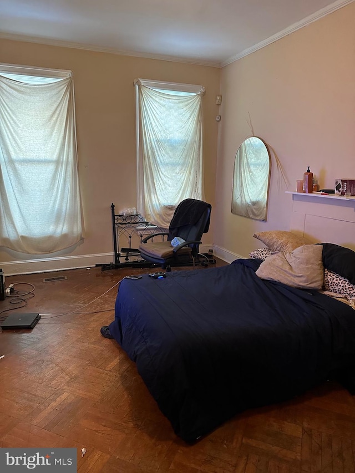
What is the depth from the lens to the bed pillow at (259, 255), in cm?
314.6
